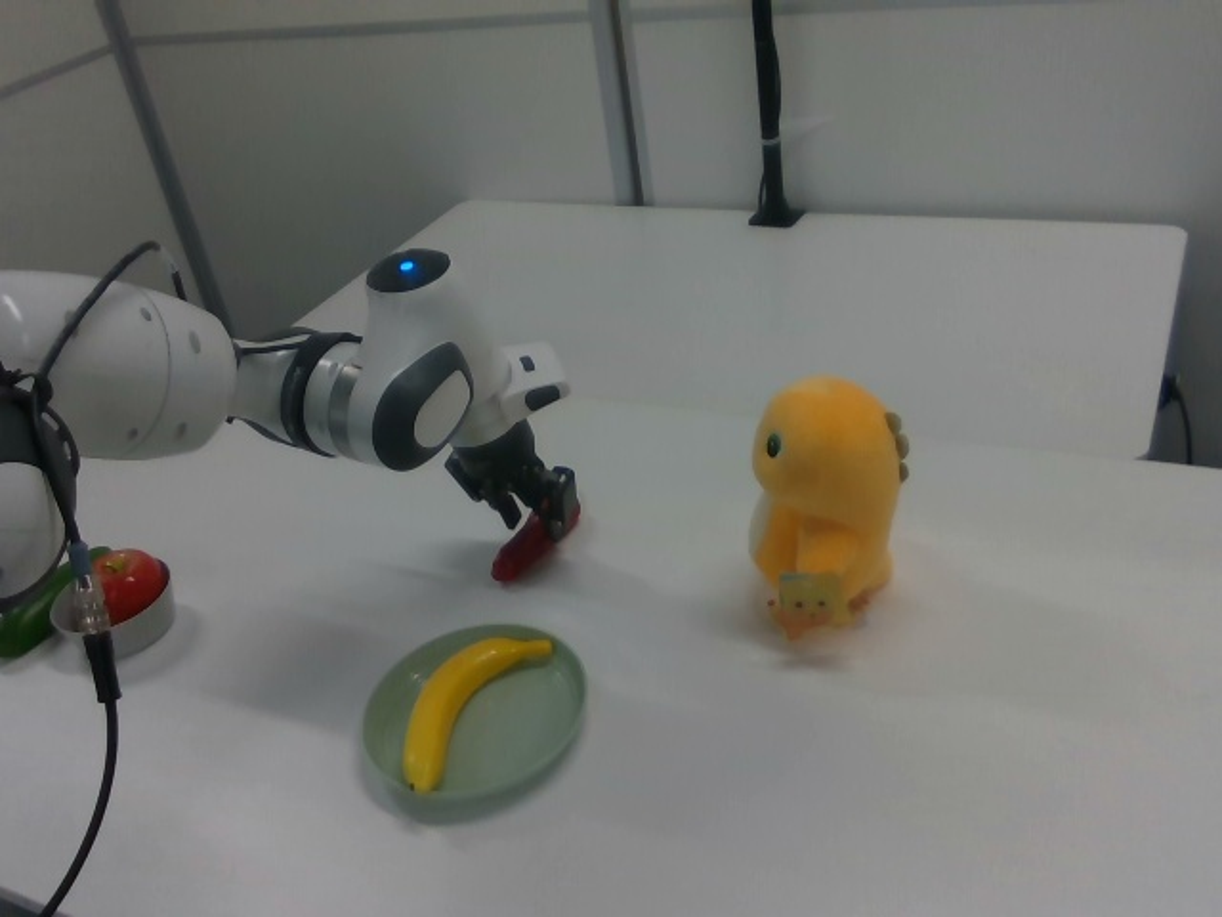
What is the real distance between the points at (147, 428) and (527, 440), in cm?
43.2
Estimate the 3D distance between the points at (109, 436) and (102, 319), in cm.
7.0
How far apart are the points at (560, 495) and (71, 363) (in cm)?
52.4
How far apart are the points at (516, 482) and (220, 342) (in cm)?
41.6
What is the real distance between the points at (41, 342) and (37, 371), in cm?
1.6
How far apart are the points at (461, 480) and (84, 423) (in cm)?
52.2
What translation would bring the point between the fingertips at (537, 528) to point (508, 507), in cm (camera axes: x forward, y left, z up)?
-0.4, 2.9, 2.2
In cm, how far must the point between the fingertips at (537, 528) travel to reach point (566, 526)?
4.0
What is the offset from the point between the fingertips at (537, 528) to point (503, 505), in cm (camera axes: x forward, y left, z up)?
-1.4, 3.4, 2.4
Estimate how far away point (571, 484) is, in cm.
111.1
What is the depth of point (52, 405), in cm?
63.9
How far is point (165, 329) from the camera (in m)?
0.70
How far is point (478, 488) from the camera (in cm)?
117.8
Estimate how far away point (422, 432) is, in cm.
91.9
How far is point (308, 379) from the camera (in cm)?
92.8
